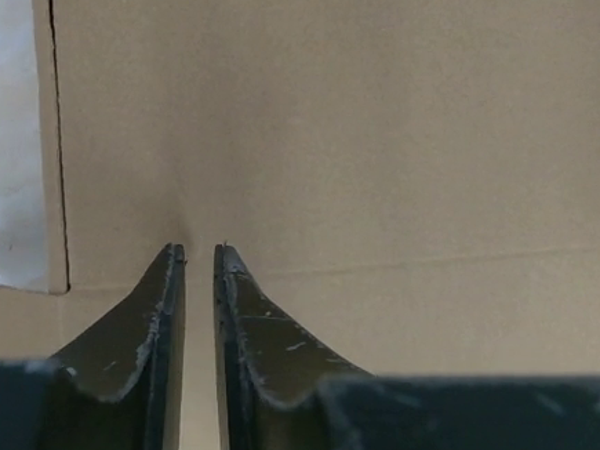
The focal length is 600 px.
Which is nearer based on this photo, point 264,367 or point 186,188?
point 264,367

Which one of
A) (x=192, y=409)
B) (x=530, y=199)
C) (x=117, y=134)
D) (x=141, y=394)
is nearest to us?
(x=141, y=394)

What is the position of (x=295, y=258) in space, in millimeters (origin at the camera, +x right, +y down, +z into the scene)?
(-2, 10, 181)

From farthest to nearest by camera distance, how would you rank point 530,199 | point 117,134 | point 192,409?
point 530,199 → point 192,409 → point 117,134

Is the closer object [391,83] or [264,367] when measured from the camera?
[264,367]

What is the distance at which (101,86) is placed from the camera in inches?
6.07

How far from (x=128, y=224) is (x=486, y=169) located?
112mm

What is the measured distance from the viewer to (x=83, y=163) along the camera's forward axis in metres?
0.16

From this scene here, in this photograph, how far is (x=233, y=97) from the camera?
16.8 centimetres

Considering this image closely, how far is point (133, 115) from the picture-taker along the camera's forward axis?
0.520 ft

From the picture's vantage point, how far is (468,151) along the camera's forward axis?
7.67 inches

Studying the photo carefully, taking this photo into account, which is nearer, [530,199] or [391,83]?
[391,83]

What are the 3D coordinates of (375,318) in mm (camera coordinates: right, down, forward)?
(22, 28, 193)

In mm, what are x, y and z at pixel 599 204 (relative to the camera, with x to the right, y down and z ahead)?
(97, -7, 214)

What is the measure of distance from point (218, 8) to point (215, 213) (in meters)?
0.06

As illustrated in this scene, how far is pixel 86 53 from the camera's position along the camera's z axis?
152mm

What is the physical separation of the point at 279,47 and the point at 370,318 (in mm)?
87

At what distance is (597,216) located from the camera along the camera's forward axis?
0.21 metres

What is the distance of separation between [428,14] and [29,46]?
0.435ft

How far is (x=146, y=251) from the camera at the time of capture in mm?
165

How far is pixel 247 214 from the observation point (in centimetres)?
17.4

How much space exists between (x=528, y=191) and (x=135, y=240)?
0.412 ft

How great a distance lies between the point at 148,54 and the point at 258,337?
9.9cm
